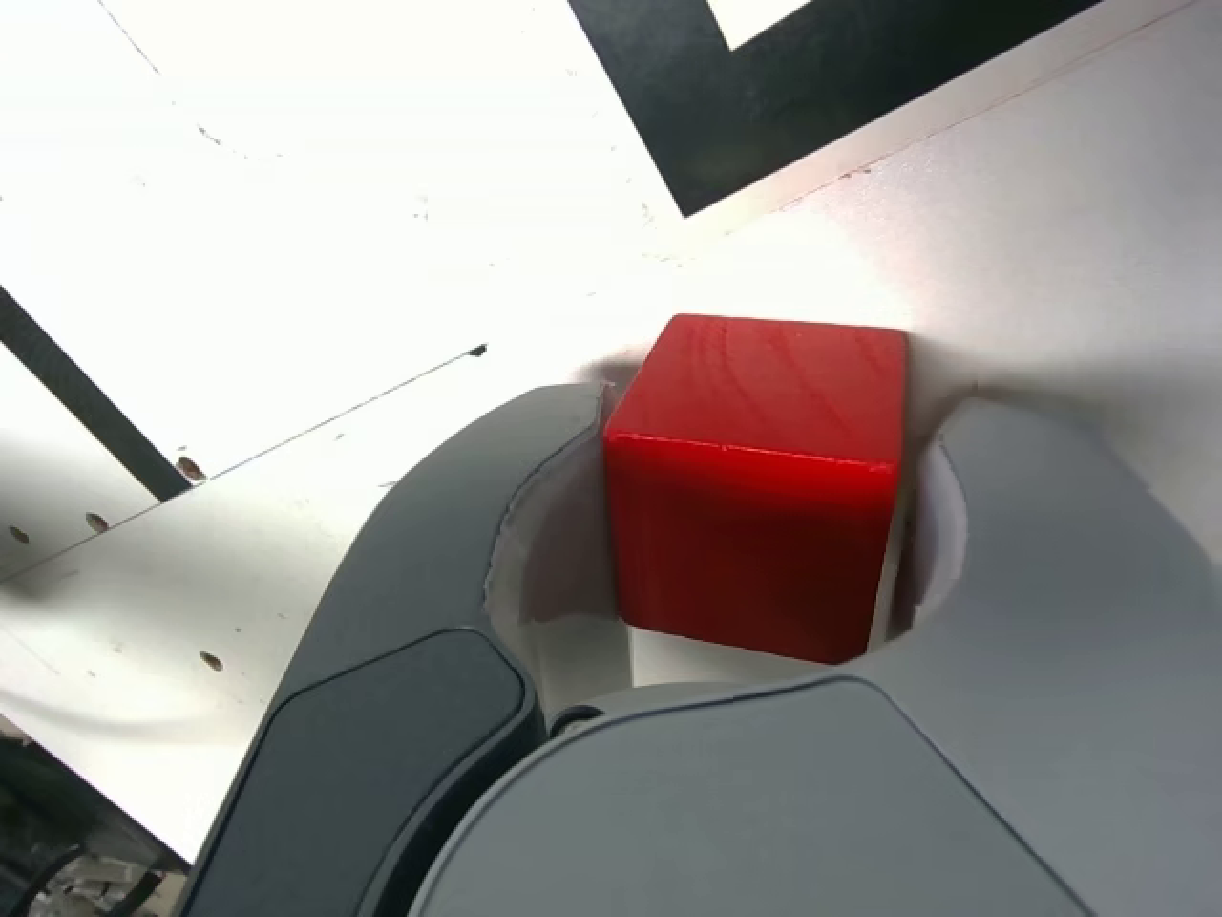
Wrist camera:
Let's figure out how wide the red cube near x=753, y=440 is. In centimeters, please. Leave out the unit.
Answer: 4.0
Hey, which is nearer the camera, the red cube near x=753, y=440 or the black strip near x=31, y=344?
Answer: red cube
